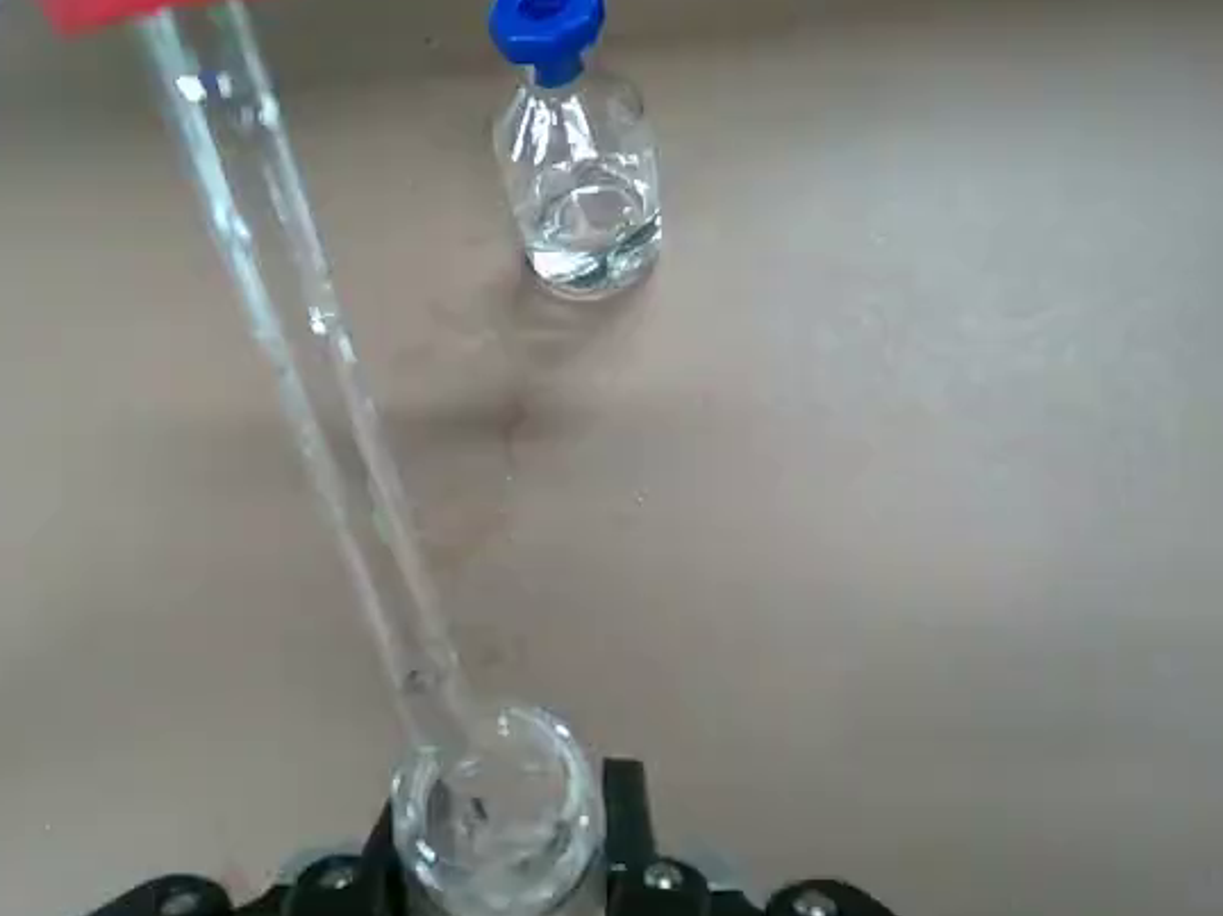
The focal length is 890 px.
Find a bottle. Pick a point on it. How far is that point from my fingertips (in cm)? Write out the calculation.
Where the fingertips would meet: at (527, 805), depth ≈ 15.6 cm
Bottle: at (573, 132), depth ≈ 29.8 cm
Ahead = object depth − fingertip depth = 29.8 − 15.6 = 14.2 cm
Right of the fingertips ≈ 0.8 cm
Down from the fingertips ≈ -18.2 cm
Distance = √(ahead² + right² + down²) = √(14.2² + 0.8² + (-18.2)²) = 23.1 cm
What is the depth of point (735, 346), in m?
0.33
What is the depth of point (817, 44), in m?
0.39
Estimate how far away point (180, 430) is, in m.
0.36
